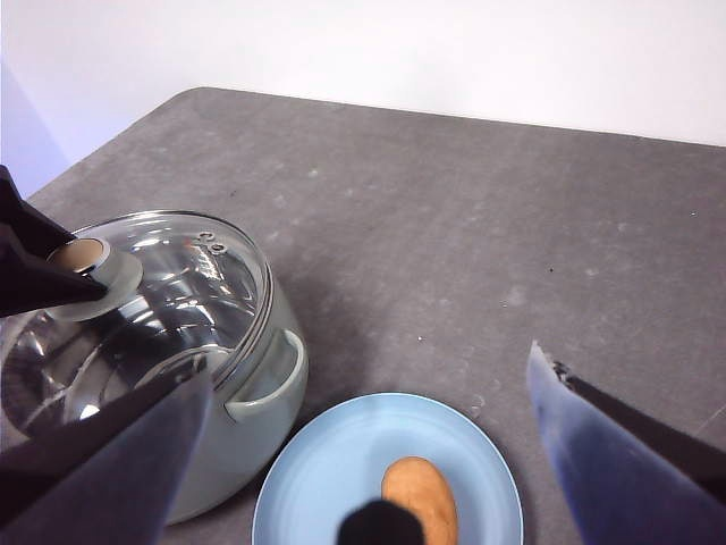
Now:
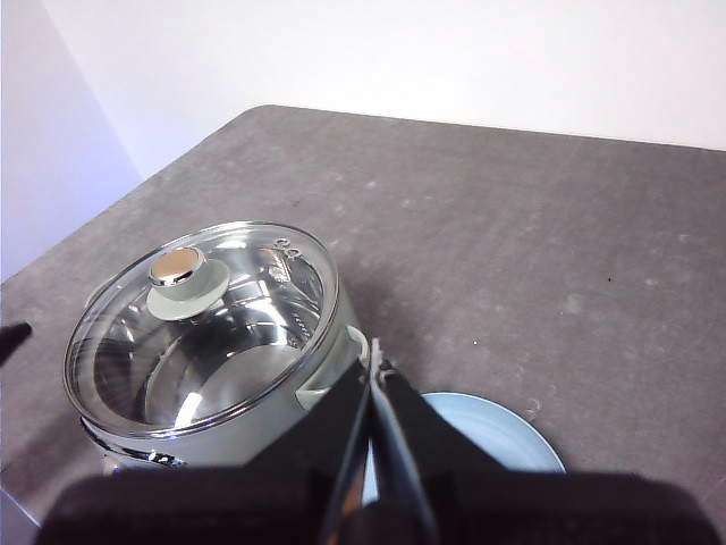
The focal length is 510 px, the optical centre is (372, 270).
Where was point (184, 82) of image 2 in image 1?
[111, 61]
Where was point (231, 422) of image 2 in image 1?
hidden
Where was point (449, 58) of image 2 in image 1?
[391, 41]
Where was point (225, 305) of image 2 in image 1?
[150, 307]
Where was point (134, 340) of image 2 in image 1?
[44, 352]
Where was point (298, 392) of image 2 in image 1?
[229, 404]
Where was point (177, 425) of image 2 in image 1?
hidden
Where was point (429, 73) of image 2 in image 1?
[371, 56]
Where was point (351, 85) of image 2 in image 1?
[290, 68]
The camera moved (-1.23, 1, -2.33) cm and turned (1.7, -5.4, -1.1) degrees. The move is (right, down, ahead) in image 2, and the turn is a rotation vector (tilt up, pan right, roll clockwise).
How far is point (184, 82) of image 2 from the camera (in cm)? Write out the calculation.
In image 1: (111, 61)
Lens distortion: small
Without the rotation = (111, 61) rotated by (-1.7, 5.4, 1.1) degrees = (175, 82)
Shift in x = 175 - 184 = -9 px, too small to triangulate
Estimated depth ≈ 119.8 cm
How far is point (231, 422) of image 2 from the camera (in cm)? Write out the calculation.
In image 1: hidden, so can't triangulate
Estimated depth ≈ 35.5 cm
